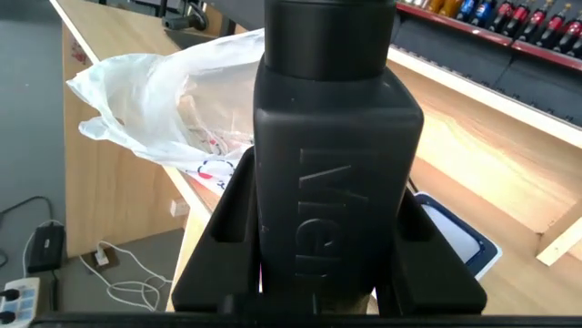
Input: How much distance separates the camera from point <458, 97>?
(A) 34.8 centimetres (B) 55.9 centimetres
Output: B
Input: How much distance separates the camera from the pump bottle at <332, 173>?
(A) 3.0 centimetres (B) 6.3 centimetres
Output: B
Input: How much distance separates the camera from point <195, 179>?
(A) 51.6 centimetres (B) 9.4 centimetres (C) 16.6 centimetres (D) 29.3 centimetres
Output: D
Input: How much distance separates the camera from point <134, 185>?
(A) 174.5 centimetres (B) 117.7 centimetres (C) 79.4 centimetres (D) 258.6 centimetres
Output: B
